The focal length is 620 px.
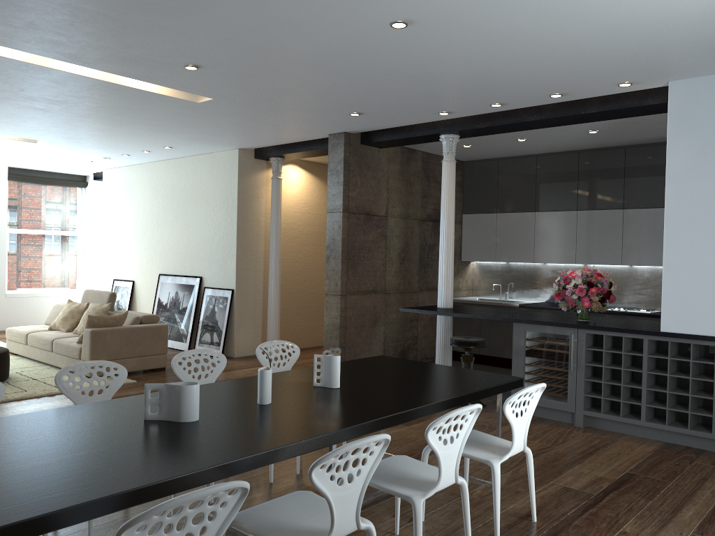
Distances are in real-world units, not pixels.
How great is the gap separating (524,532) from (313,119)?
483cm

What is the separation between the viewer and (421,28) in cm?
405

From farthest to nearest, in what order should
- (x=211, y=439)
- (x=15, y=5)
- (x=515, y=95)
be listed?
1. (x=515, y=95)
2. (x=15, y=5)
3. (x=211, y=439)

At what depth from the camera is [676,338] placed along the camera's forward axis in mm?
5086

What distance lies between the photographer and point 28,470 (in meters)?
2.13

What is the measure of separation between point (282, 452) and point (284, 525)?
273 mm

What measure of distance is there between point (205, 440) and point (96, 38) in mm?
3233

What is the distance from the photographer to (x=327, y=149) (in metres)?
8.08

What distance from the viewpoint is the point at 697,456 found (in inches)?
191

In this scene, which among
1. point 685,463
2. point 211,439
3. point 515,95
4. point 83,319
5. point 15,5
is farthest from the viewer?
point 83,319

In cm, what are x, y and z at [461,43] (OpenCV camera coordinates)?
(72, -156, 431)

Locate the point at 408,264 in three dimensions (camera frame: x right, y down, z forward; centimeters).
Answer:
(70, -5, 850)

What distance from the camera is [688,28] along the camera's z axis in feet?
12.9

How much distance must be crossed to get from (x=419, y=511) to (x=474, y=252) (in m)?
6.92

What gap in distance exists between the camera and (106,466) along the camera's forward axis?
2.19m

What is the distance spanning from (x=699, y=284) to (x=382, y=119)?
3.52m

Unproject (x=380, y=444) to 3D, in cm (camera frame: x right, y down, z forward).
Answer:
(9, 69, 244)

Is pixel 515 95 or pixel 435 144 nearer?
pixel 515 95

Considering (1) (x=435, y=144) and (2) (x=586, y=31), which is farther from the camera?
(1) (x=435, y=144)

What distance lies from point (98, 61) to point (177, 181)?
16.4ft

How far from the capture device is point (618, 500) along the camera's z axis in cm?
390

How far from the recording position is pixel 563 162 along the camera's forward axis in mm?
8428

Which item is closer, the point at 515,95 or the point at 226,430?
the point at 226,430
